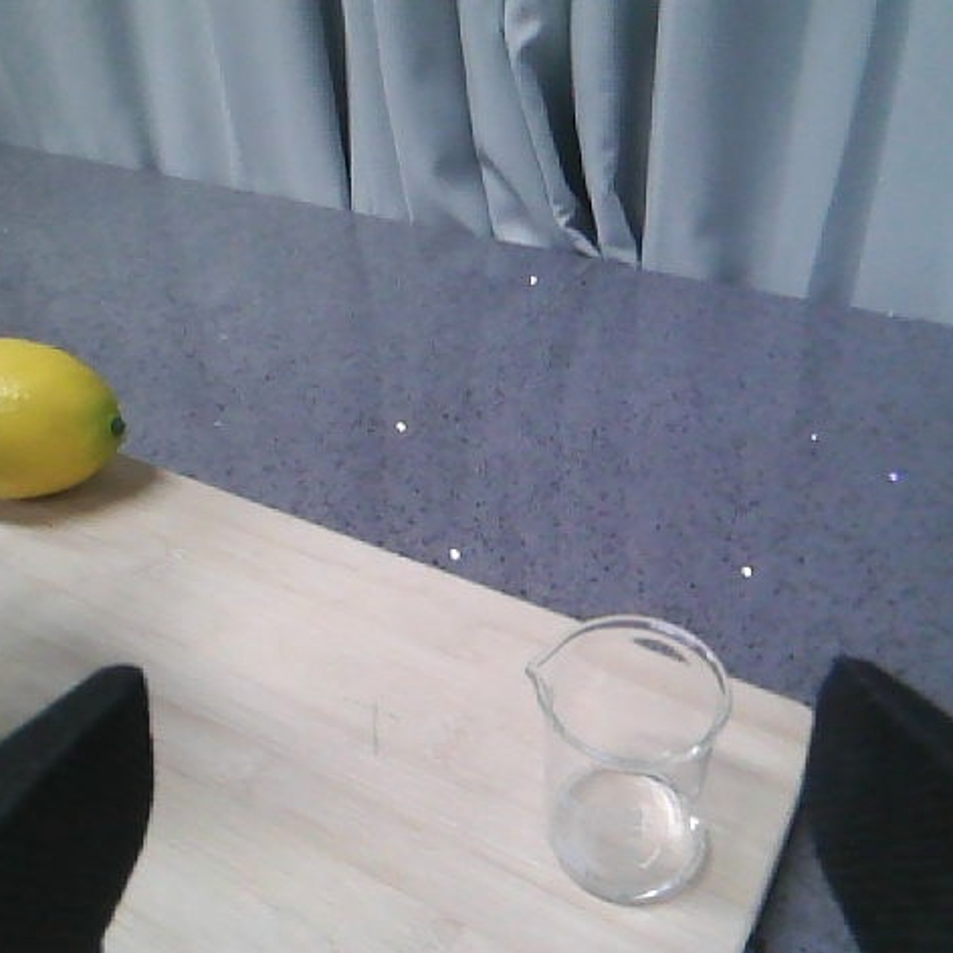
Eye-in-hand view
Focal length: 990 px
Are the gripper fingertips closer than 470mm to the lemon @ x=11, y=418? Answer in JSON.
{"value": true}
